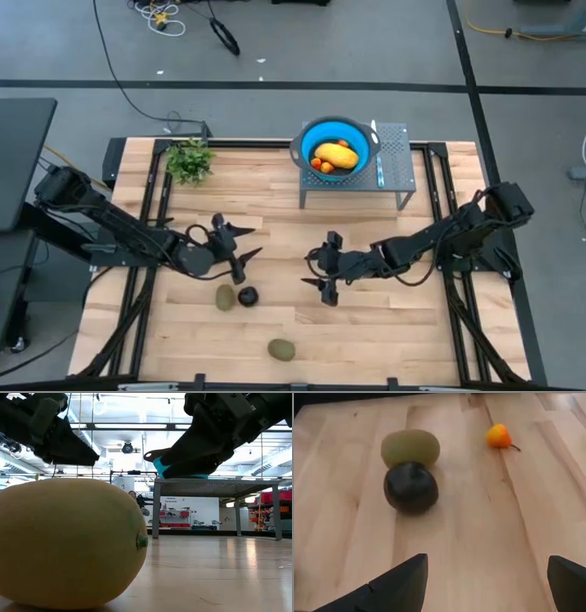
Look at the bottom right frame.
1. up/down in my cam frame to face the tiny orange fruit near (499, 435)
up
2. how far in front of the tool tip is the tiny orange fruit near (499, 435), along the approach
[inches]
~10.1 inches
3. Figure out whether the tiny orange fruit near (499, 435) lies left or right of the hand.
right
